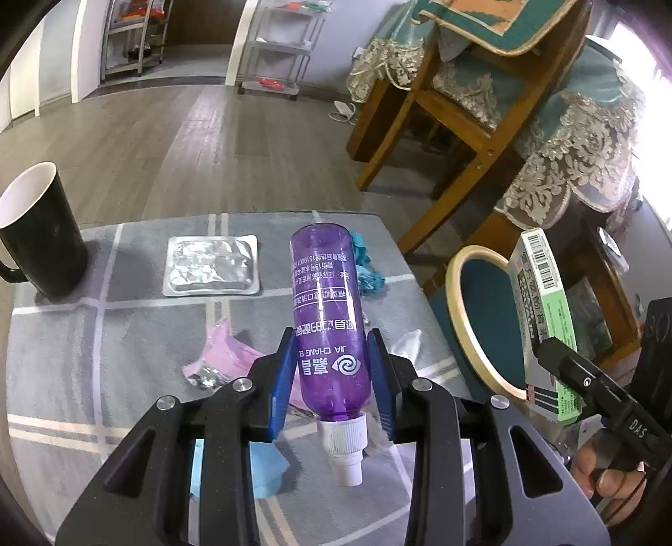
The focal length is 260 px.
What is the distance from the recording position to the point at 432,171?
121.4 centimetres

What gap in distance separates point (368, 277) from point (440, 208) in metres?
0.399

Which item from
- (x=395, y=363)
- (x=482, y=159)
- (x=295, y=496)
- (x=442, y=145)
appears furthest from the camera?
(x=442, y=145)

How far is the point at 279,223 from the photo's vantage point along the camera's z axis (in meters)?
0.303

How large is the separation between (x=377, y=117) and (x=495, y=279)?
2.358 feet

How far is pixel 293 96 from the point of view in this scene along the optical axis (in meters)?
1.188

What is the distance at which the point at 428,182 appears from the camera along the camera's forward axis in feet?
3.605

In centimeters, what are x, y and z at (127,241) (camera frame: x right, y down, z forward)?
(-22.3, -3.7, 21.5)

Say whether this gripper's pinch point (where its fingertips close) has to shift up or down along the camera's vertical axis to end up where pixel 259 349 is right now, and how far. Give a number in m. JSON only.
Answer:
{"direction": "down", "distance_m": 0.030}

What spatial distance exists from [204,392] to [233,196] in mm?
576

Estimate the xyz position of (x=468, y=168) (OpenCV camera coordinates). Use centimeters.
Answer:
(29.0, -22.9, 46.7)

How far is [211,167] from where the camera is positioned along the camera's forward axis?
673 mm

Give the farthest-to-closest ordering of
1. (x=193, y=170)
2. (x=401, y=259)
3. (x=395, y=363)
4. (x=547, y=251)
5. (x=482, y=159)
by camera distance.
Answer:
(x=193, y=170) > (x=482, y=159) > (x=401, y=259) > (x=547, y=251) > (x=395, y=363)

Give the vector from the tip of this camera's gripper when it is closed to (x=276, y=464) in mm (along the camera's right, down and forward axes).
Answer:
(-39, 98, 13)

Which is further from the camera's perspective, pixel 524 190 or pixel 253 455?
pixel 524 190

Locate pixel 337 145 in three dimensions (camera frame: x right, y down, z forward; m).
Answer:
(0.018, -0.554, 1.003)

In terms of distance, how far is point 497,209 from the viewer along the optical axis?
1.424ft

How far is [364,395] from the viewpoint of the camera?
0.102m

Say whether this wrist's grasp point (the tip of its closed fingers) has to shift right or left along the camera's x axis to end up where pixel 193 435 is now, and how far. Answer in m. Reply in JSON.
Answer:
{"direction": "left", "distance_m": 0.045}

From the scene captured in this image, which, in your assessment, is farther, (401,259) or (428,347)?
(401,259)

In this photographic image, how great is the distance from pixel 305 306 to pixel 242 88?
1.495 meters

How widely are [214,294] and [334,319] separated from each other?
0.537ft

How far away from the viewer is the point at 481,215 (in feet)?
3.769

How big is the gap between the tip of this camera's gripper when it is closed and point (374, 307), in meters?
0.154

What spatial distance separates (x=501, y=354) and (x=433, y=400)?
47.6 centimetres

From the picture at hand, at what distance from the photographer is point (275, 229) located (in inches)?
11.63

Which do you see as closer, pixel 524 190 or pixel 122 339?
pixel 122 339
